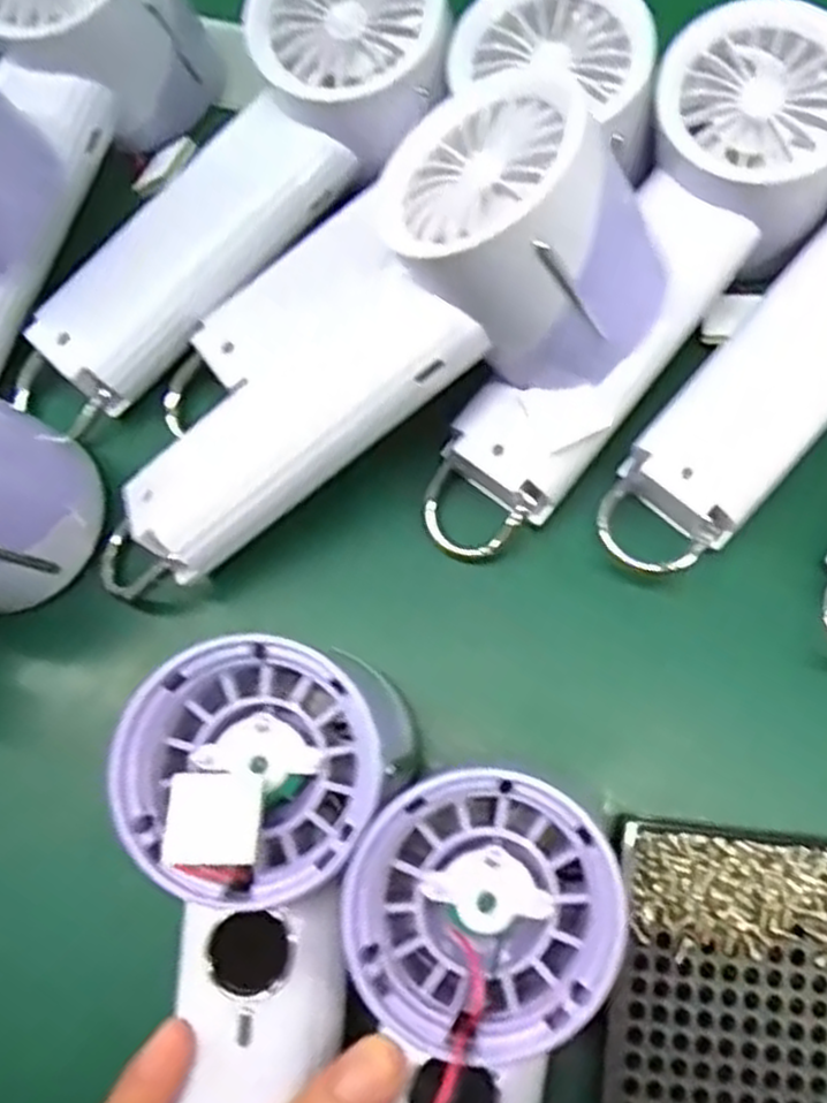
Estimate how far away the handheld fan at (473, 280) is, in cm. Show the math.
Opposite edges: (106, 546), (664, 265)
Real span ≈ 19.0 cm
Span in the image = √((664 - 106)² + (546 - 265)²) = 625 px
Focal length ≈ 880 px
Depth = focal length · real span / span in the image = 880 · 19.0 / 625 = 26.8 cm
